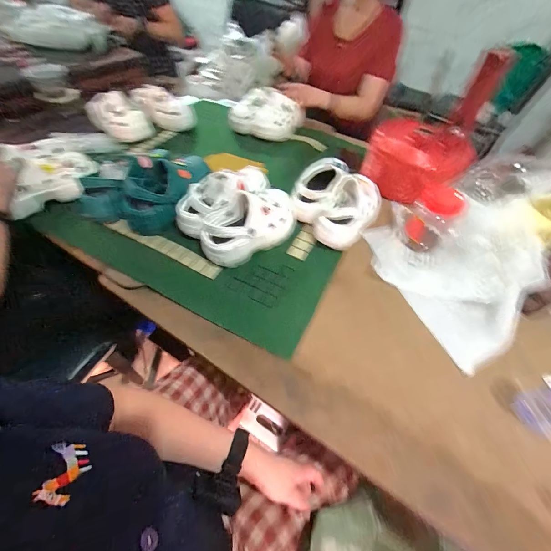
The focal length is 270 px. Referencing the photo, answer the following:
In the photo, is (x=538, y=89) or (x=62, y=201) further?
(x=538, y=89)

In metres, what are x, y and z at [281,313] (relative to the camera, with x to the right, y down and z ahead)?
(0.012, 0.076, 0.551)

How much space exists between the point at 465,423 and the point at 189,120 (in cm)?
110.8

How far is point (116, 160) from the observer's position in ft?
2.136

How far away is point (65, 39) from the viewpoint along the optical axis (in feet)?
3.766

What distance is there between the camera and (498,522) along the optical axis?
36.4 centimetres

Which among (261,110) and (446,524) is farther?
(261,110)

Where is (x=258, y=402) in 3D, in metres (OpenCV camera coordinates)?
(-0.061, 0.467, 1.004)

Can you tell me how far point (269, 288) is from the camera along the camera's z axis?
1.921 ft

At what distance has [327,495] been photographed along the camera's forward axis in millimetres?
477

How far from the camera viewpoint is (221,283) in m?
0.591

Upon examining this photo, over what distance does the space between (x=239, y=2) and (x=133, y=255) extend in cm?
229.9

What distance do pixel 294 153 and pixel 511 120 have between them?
1.528 m

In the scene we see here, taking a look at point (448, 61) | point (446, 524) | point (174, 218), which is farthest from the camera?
point (448, 61)

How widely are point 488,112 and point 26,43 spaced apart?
235.5 centimetres

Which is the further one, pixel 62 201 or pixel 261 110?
pixel 261 110

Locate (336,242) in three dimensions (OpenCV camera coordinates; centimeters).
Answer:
(14.3, -7.8, 64.3)

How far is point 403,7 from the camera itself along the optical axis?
1611mm

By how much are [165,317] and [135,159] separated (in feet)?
1.316

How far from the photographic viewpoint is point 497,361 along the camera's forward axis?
1.574ft

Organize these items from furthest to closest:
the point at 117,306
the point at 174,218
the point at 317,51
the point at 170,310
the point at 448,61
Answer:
1. the point at 448,61
2. the point at 317,51
3. the point at 117,306
4. the point at 174,218
5. the point at 170,310

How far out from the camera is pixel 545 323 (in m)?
0.550

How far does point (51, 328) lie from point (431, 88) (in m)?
2.509
